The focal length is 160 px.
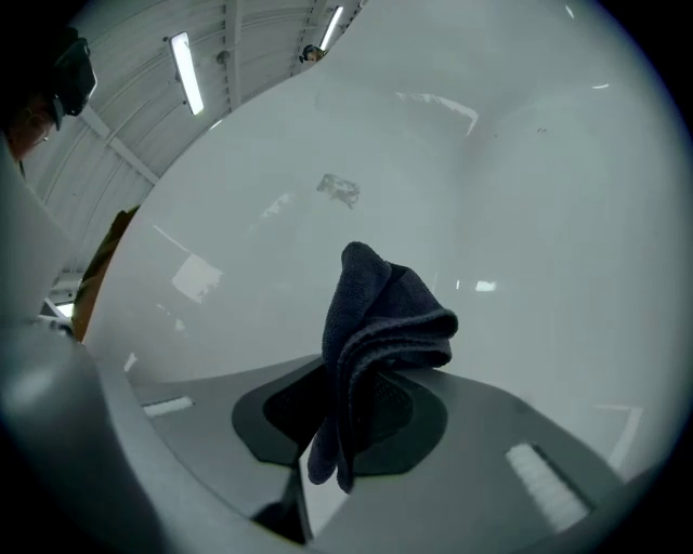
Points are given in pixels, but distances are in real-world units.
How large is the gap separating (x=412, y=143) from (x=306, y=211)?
0.259 meters

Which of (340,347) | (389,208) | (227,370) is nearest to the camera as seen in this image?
(340,347)

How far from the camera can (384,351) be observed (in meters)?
0.079

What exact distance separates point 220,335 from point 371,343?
0.193 m

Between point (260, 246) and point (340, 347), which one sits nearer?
point (340, 347)

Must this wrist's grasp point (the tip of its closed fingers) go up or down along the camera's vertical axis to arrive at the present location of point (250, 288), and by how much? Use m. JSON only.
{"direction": "up", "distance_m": 0.035}

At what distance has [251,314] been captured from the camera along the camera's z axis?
0.178m

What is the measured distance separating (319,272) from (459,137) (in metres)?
0.447

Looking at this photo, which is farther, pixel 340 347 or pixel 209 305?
pixel 209 305

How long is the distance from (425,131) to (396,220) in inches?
10.38

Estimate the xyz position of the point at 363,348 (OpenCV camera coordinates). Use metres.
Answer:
(0.009, 0.040, 0.082)

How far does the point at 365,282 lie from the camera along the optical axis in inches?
3.65

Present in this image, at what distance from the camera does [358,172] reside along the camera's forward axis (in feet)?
0.748

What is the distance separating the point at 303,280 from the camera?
0.195 m

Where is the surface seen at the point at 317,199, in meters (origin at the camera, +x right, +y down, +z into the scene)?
(-0.040, -0.101, 0.210)

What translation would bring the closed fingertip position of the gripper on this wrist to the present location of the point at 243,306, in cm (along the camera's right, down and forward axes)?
(-11.9, -1.3, 7.1)

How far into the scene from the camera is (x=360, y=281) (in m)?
0.092

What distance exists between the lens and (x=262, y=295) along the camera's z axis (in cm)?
18.4

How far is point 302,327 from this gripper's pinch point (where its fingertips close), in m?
0.095

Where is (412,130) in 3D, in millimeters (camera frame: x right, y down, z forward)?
(138, -305, 268)

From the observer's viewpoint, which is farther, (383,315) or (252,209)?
(252,209)

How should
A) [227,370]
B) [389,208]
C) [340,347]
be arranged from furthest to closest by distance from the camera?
[389,208] > [227,370] > [340,347]

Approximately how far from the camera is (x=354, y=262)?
94mm

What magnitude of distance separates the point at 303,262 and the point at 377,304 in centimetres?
12.8

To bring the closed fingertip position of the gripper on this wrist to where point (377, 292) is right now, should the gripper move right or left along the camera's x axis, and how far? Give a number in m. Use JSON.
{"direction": "right", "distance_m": 0.025}

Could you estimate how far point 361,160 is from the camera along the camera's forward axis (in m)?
0.232

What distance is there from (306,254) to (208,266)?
13.1 cm
